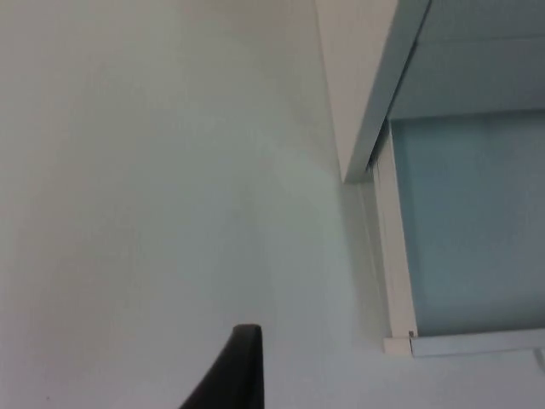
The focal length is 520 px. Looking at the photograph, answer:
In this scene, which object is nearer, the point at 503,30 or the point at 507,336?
the point at 503,30

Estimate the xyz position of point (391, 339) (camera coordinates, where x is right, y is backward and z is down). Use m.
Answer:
(0.084, -0.383, 0.092)

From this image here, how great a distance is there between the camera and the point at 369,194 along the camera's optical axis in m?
0.446

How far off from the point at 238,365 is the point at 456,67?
0.261 meters

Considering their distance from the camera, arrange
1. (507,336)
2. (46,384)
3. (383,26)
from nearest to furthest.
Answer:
(383,26)
(507,336)
(46,384)

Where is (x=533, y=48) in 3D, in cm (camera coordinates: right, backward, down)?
(14.3, -29.3, -9.2)

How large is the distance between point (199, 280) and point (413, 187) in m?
0.185

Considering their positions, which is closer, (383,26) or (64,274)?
(383,26)

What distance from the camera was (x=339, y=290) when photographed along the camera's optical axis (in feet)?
1.356

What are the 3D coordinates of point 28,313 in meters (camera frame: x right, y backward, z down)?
(-0.190, -0.405, 0.076)

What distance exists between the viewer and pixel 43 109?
1.553ft

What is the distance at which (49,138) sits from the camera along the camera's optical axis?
462 mm

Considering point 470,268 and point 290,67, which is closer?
point 470,268

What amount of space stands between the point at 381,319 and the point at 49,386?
0.822 feet

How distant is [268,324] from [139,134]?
8.01 inches

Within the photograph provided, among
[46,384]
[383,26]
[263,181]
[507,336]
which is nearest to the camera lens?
[383,26]

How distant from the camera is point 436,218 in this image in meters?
0.415

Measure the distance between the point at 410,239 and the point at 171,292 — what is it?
0.191 meters

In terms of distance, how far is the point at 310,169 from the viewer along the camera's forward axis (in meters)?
0.453

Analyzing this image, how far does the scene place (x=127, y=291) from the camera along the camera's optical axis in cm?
41.1

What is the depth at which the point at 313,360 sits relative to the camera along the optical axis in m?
0.393

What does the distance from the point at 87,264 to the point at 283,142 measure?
19.3cm

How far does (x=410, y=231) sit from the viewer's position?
16.09 inches
